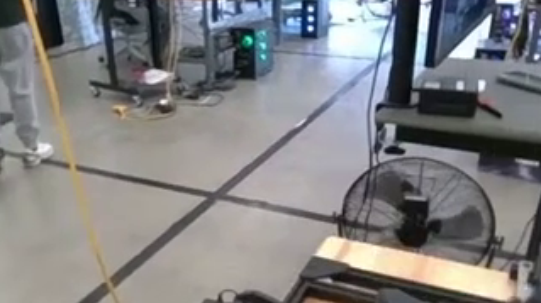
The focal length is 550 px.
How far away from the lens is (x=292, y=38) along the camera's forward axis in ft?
20.05

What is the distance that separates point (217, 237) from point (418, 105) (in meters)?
1.60

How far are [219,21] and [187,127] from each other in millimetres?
1477

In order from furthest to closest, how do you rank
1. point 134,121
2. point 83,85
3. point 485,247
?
point 83,85 > point 134,121 > point 485,247

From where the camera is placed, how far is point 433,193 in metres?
1.94

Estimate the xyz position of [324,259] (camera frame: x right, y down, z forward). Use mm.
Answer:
(83, 168, 840)

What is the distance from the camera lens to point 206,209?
2.82 meters

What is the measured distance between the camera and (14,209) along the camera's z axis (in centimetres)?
282.7

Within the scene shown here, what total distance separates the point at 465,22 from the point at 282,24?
190.84 inches

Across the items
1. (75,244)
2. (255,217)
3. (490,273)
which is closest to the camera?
(490,273)

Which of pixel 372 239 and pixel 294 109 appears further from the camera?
pixel 294 109

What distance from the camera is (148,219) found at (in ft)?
8.95

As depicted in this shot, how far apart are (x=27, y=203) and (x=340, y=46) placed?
12.736 ft

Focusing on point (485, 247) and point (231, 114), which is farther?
point (231, 114)

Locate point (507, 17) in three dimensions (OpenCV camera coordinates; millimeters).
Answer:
(1532, -855, 3702)

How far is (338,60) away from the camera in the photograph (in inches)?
222.43

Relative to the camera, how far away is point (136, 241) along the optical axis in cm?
253.3

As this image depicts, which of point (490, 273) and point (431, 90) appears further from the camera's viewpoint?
point (431, 90)

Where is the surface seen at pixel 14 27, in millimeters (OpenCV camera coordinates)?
(-1324, -635, 2872)

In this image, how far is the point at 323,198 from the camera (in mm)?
2931

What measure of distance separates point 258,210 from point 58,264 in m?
1.00

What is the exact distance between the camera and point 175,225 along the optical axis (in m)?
2.65

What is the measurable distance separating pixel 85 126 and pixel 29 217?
1358 millimetres
